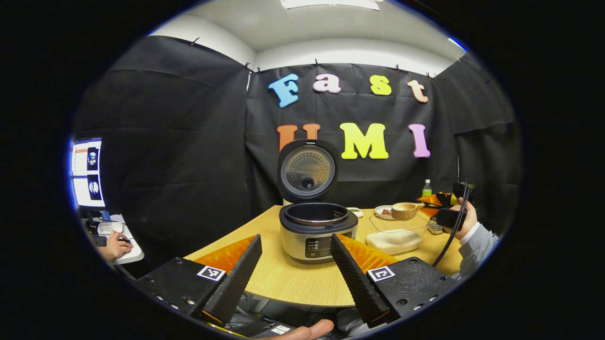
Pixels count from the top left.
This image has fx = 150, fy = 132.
**Find the real distance, not the image one, between point [183, 159] and point [191, 121]. (in cm) Answer in JSON.**
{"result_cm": 25}

**How far from the camera would you say point [326, 256] is? (in cm) Answer in JSON.**
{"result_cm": 33}

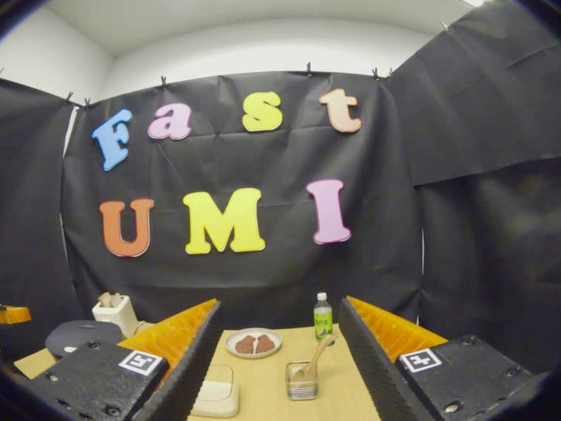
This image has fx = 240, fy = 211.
**Find the real distance, not the image one, between point [267, 315] and point [307, 108]. (in cm) Answer in JSON.**
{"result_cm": 119}

**How far from the camera would you say point [307, 108] is? (in cm) Answer in JSON.**
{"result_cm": 115}

